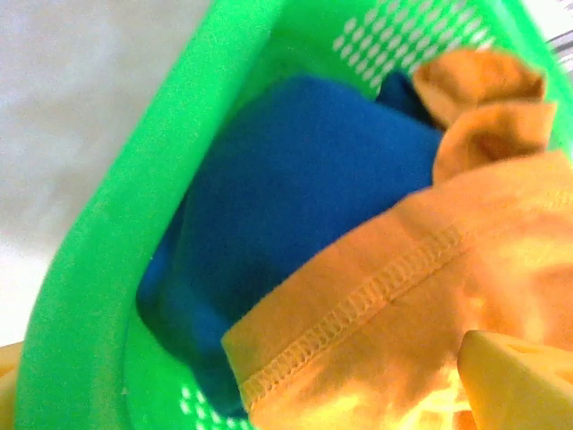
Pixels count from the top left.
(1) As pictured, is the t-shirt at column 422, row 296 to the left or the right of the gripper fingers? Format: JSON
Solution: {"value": "right"}
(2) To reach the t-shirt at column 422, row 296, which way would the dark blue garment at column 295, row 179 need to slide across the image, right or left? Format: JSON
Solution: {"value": "right"}
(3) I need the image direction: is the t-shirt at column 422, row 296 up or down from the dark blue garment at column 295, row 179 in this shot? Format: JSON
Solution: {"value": "down"}
